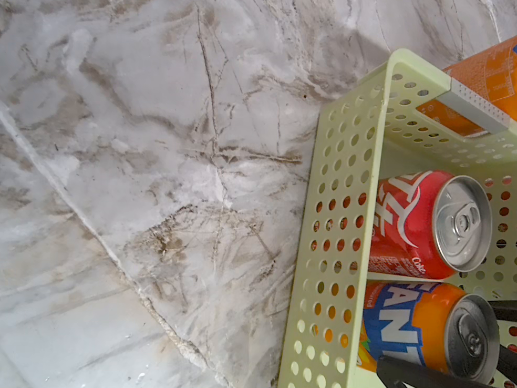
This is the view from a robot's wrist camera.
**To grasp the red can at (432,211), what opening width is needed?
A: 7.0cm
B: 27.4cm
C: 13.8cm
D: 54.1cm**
A: 7.0cm

